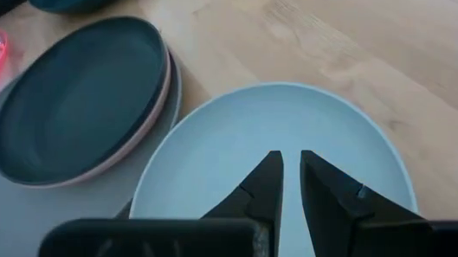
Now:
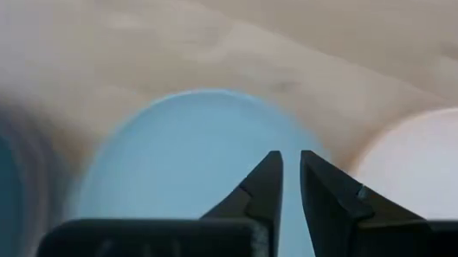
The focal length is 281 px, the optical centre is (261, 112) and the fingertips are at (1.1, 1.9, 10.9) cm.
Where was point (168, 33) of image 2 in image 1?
[311, 49]
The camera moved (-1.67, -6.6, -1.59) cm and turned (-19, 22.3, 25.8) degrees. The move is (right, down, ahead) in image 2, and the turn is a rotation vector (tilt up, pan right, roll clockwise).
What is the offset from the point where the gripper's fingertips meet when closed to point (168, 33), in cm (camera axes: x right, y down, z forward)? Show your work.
Same point in image 1: (311, 49)
Lens distortion: small
Without the rotation = (311, 49) rotated by (19, -22.3, -25.8) degrees = (139, -55)
Parallax in y = -55 − 33 = -88 px
Pixels from centre = -55 − 112 = -167 px
Depth = (focal length × move down − pixels from centre × move ahead) / parallax = (281 × (-6.6) − (-167) × (-1.59)) / (-88) = (-1854.6 − 265.53) / (-88) = -2120.13 / (-88) = 24.1 cm
Right of the camera = (x − centre x) × depth / focal length = (168 − 261) × 24.1 / 281 = -8.0 cm
Down from the camera = (y − centre y) × depth / focal length = (33 − 112) × 24.1 / 281 = -6.8 cm
From the fingertips = (right, down, depth) − fingertips = (-8.0, -6.8, 24.1) − (1.1, 1.9, 10.9) = (-9.1, -8.7, 13.2) cm
Is that point where the fingertips would close? no
